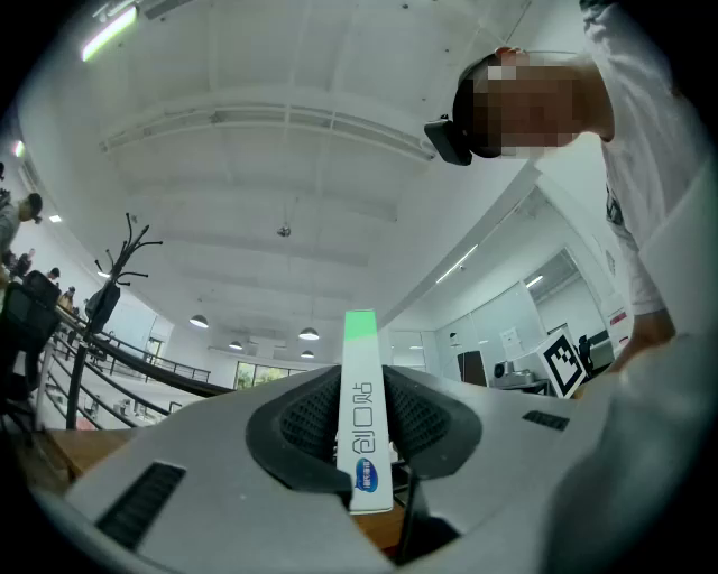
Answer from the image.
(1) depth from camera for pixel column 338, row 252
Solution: 168.7 inches
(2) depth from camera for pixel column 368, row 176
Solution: 104.7 inches
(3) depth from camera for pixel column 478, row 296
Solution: 143.2 inches
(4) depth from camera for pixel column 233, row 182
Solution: 96.3 inches
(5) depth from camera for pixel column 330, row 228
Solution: 141.7 inches
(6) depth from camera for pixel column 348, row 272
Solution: 193.8 inches
